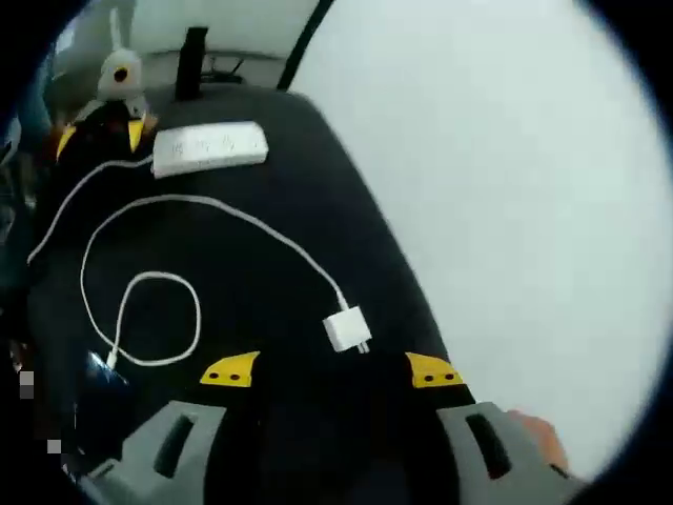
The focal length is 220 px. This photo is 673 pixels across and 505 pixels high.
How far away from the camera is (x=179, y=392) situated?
151mm

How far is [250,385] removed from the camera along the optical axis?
0.071 m

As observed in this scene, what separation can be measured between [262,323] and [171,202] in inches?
8.38

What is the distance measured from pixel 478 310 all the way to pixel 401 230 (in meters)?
0.215

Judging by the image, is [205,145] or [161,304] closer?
[161,304]

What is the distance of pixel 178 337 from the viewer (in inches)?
7.14

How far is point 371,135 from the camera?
0.454 metres

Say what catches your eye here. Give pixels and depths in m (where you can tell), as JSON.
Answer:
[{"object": "dark phone", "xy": [97, 387]}, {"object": "white charger plug", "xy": [347, 329], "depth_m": 0.251}, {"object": "white wall", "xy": [505, 189], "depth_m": 0.243}, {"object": "white power strip", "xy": [208, 147], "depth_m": 0.291}, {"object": "black table", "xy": [252, 263], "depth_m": 0.268}]

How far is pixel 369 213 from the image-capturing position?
431 millimetres

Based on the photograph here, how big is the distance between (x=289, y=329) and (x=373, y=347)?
12.0 centimetres

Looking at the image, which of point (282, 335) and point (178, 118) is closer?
point (282, 335)

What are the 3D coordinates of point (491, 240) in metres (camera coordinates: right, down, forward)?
(0.234, -0.016, 0.273)

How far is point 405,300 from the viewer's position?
13.99 inches

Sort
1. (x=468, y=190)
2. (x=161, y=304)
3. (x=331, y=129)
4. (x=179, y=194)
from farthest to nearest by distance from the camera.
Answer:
(x=331, y=129), (x=468, y=190), (x=179, y=194), (x=161, y=304)

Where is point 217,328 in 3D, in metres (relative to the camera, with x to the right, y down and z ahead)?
(-0.129, 0.085, 0.208)

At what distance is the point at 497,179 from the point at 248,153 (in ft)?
1.307

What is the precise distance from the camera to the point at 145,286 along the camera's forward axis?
0.185m

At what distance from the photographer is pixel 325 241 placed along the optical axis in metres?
0.342
